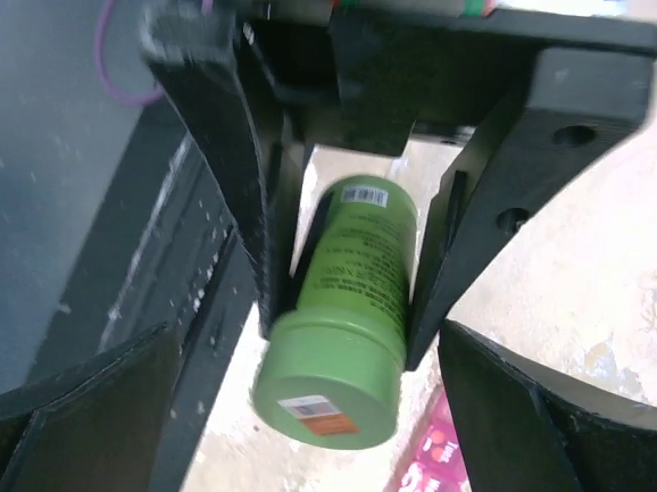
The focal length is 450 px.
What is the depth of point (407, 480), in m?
0.33
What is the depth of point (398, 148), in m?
0.16
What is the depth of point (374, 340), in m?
0.14
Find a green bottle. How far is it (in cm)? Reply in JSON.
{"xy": [326, 390], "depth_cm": 13.5}
